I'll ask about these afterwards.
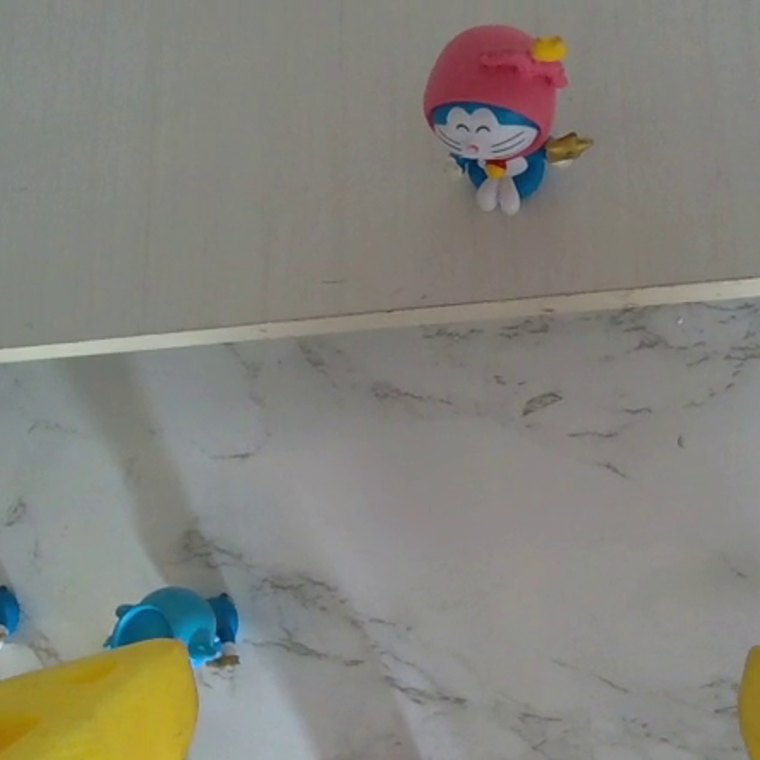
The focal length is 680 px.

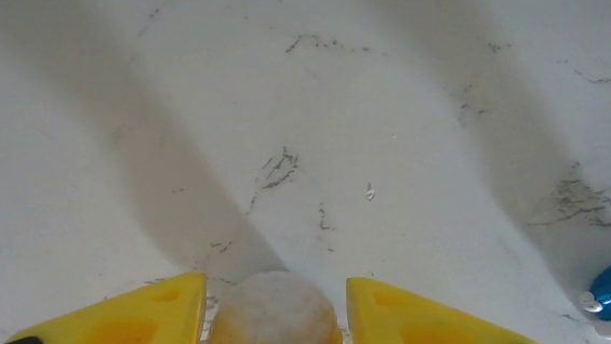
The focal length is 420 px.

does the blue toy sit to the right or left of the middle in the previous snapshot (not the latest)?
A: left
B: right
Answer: A: left
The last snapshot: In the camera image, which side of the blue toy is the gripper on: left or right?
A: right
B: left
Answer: B: left
